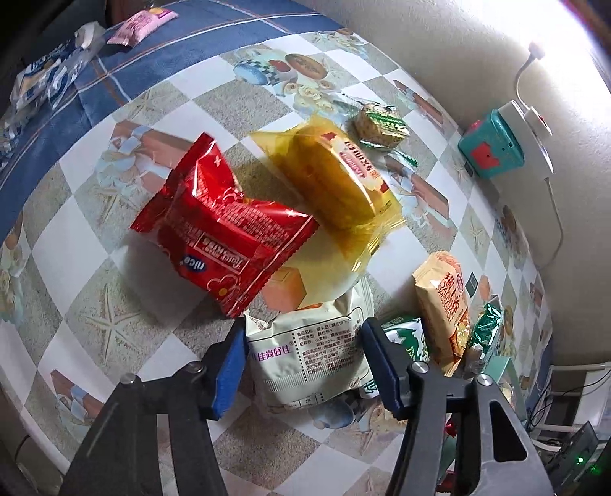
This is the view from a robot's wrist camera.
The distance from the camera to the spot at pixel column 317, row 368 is 10.9cm.
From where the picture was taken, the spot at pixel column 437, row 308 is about 14.6cm away.
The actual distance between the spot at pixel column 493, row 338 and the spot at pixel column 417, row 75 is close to 38.8cm.
